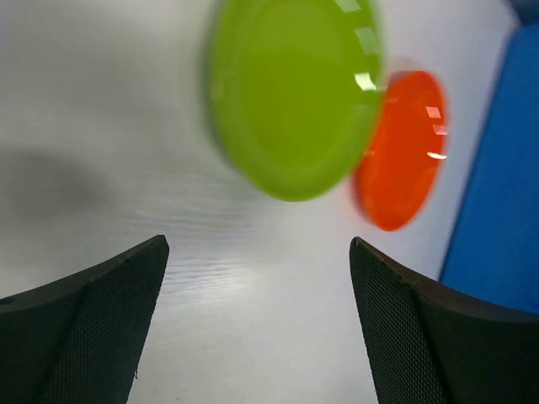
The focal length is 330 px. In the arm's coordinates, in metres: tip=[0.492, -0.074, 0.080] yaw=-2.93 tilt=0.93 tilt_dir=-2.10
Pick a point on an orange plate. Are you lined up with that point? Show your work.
Orange plate: pixel (397, 172)
Going straight down, the gripper lands at: (201, 219)
Error right in the image ≈ 0.202 m
Error up in the image ≈ 0.007 m
Image right, in the arm's axes = (cos(yaw), sin(yaw)) = (cos(-2.93), sin(-2.93)) = (-0.978, -0.210)
Image up, in the arm's axes = (-sin(yaw), cos(yaw)) = (0.210, -0.978)
Move = error right · image right + error up · image up = 0.202 · (-0.978, -0.210) + 0.007 · (0.210, -0.978) = (-0.196, -0.049) m
Goal = tip + move = (0.492, -0.074) + (-0.196, -0.049) = (0.296, -0.123) m
Length of the move = √((-0.196)² + (-0.049)²) = 0.202 m
Lined up (within 0.02 m)? 0.202 ≥ 0.02, so no
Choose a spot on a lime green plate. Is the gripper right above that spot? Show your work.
Lime green plate: pixel (296, 63)
Going straight down, the gripper lands at: (201, 219)
Error right in the image ≈ 0.060 m
Error up in the image ≈ 0.085 m
Image right, in the arm's axes = (cos(yaw), sin(yaw)) = (cos(-2.93), sin(-2.93)) = (-0.978, -0.210)
Image up, in the arm's axes = (-sin(yaw), cos(yaw)) = (0.210, -0.978)
Move = error right · image right + error up · image up = 0.060 · (-0.978, -0.210) + 0.085 · (0.210, -0.978) = (-0.041, -0.096) m
Goal = tip + move = (0.492, -0.074) + (-0.041, -0.096) = (0.451, -0.170) m
Length of the move = √((-0.041)² + (-0.096)²) = 0.104 m
Lined up (within 0.02 m)? 0.104 ≥ 0.02, so no
